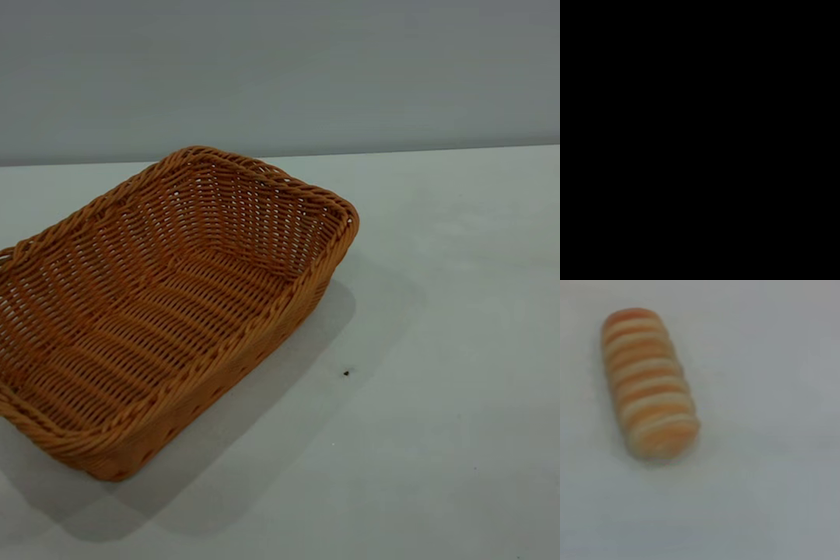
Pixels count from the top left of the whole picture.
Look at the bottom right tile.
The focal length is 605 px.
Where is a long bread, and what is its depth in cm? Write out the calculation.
Position in the image: (648, 384)
Edges: (612, 396), (682, 372)
Span in pixels = √((682 − 612)² + (396 − 372)²) = 74 px
Real span ≈ 6.1 cm
Distance = focal length × real span / span in pixels = 605 × 6.1 / 74 = 49.9 cm
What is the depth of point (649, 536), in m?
0.45
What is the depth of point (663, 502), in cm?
46.9
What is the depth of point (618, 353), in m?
0.50
